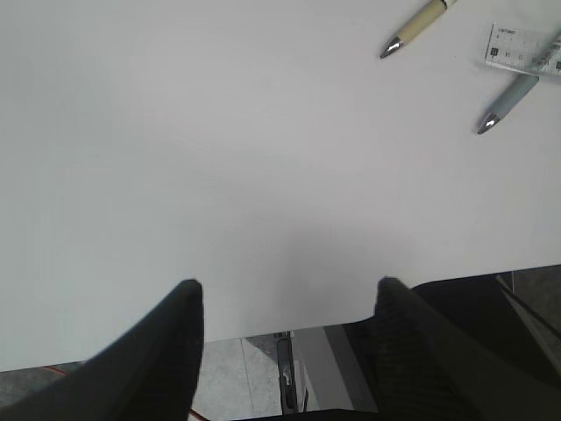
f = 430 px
**What's the camera depth reading for the point at (261,193)?**
32.4 cm

**What's the camera depth reading for the point at (474,167)?**
33.0 cm

**Estimate depth: the point at (517,66).**
31.9 cm

**At what distance from the camera does the point at (89,352) appear?**
33.4 cm

**Estimate the camera's range to the point at (118,353).**
8.2 cm

**What's the camera depth reading for the point at (418,267)?**
33.8 cm

